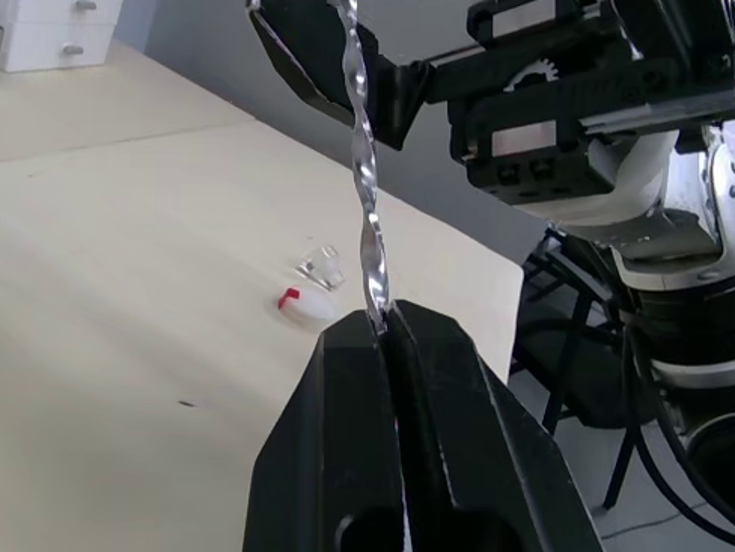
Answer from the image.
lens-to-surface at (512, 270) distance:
27.8 inches
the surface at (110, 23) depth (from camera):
24.9 inches
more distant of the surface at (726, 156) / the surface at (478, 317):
the surface at (478, 317)
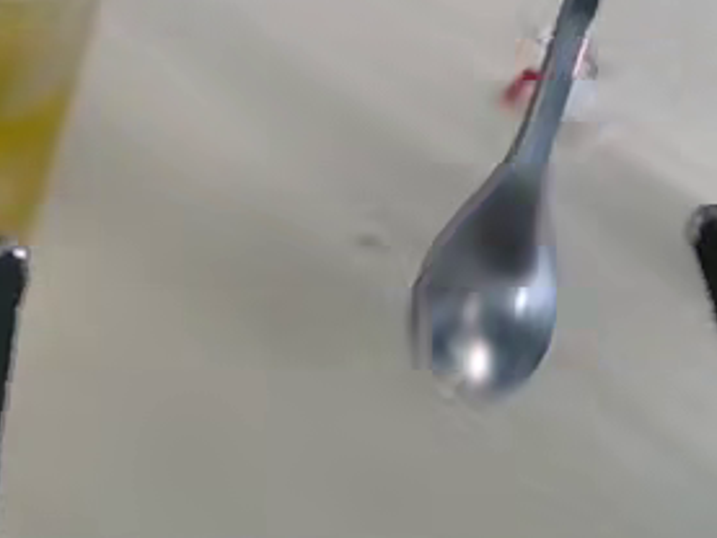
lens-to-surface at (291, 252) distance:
11.8 inches
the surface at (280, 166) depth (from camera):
12.9 inches
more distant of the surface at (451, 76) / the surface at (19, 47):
the surface at (451, 76)
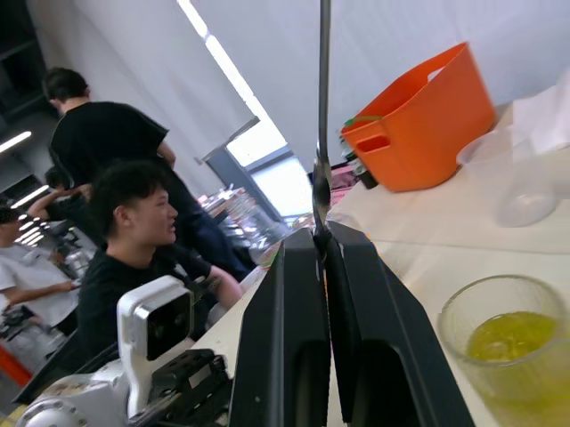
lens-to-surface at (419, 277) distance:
16.7 inches
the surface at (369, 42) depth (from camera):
38.0 inches
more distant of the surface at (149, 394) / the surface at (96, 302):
the surface at (96, 302)
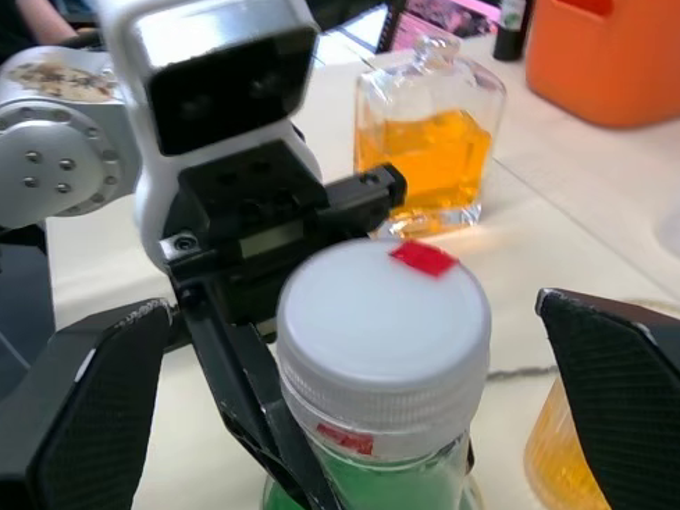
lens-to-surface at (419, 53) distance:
14.8 inches
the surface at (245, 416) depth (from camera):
4.7 inches
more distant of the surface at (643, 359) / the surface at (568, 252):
the surface at (568, 252)
